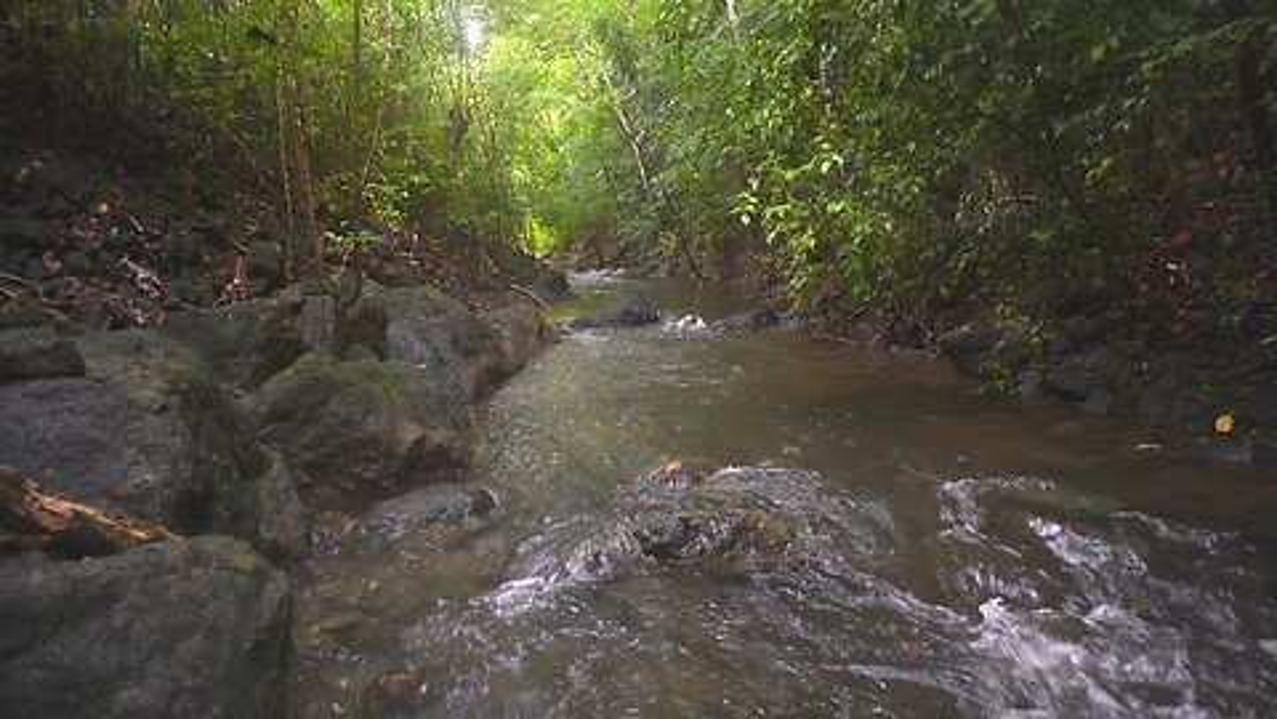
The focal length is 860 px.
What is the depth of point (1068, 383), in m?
6.891
